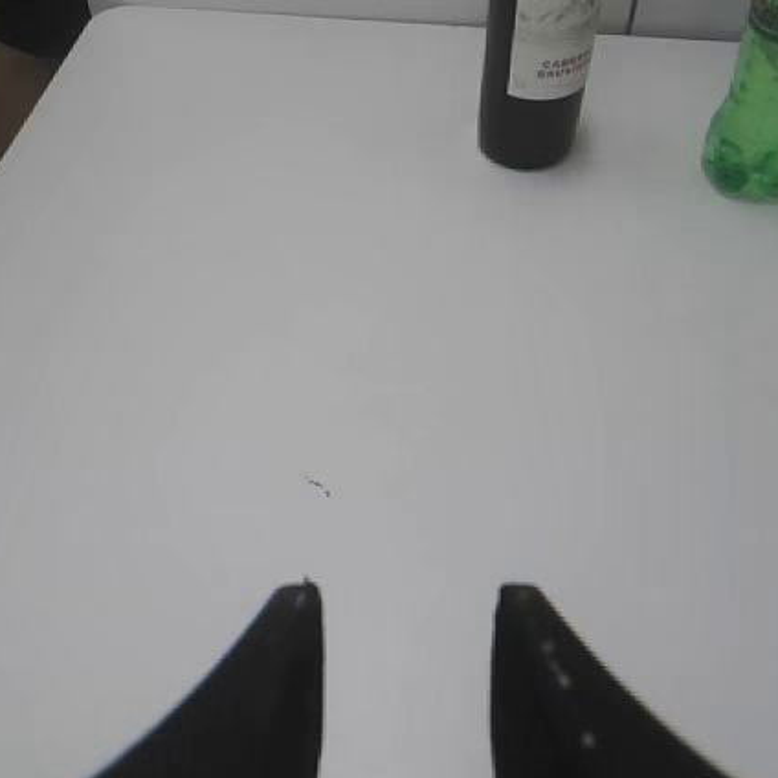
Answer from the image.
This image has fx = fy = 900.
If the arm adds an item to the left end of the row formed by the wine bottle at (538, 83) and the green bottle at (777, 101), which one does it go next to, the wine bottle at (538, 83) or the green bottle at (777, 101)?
the wine bottle
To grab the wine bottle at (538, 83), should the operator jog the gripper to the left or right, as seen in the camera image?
right
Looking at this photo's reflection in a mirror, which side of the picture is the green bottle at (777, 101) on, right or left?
left
